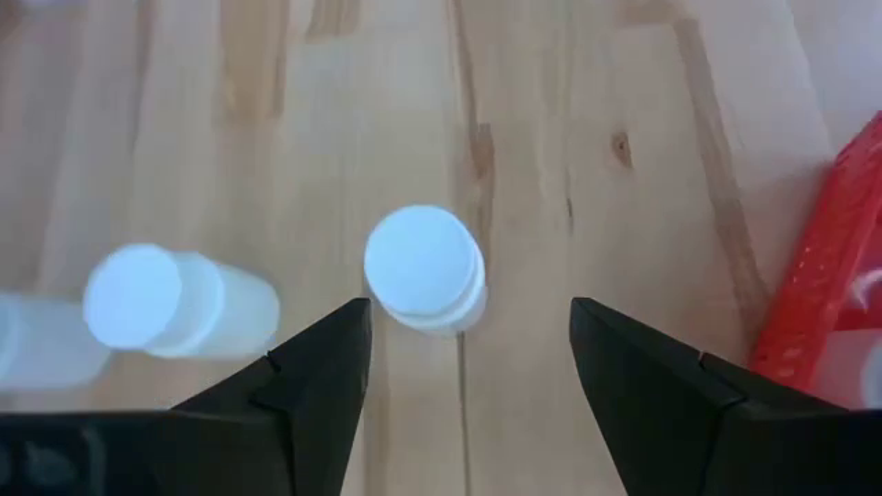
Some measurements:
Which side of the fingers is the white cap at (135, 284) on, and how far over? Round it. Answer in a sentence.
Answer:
The off-center distance of the white cap at (135, 284) from the gripper centerline is 11 centimeters to the left.
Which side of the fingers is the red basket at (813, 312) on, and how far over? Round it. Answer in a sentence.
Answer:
The off-center distance of the red basket at (813, 312) from the gripper centerline is 11 centimeters to the right.
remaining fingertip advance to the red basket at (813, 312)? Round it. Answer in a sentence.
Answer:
The forward distance from the fingertips along the approach axis to the red basket at (813, 312) is 3 centimeters.
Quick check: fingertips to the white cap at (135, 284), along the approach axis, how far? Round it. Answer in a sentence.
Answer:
For the fingertips to be even with the white cap at (135, 284), the arm must advance 4 centimeters.
